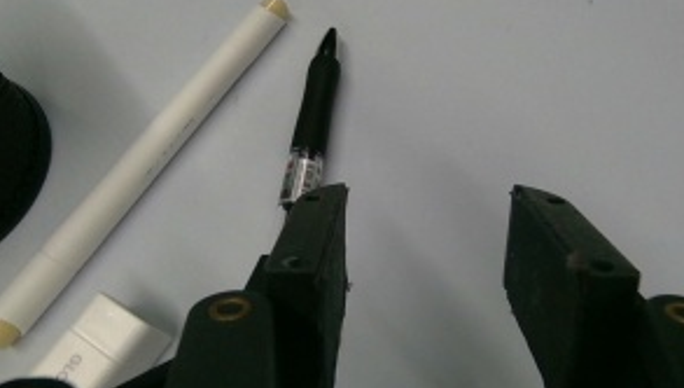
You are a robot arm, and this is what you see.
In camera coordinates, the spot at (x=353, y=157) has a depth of 6.9 in.
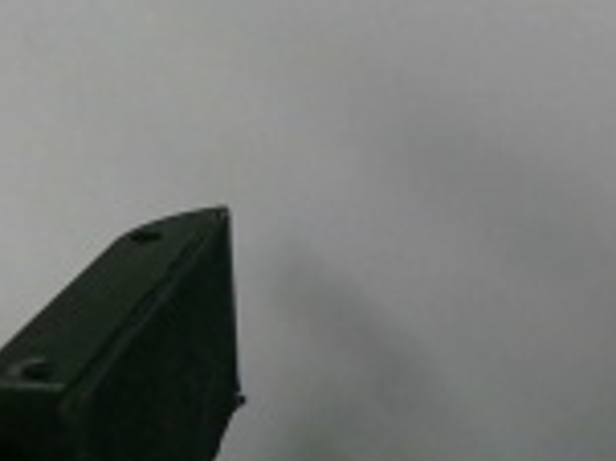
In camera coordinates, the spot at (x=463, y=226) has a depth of 4.9 in.
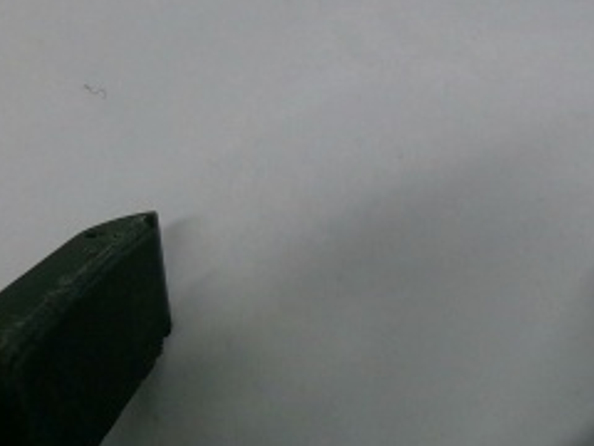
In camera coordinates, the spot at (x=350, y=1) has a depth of 5.4 in.
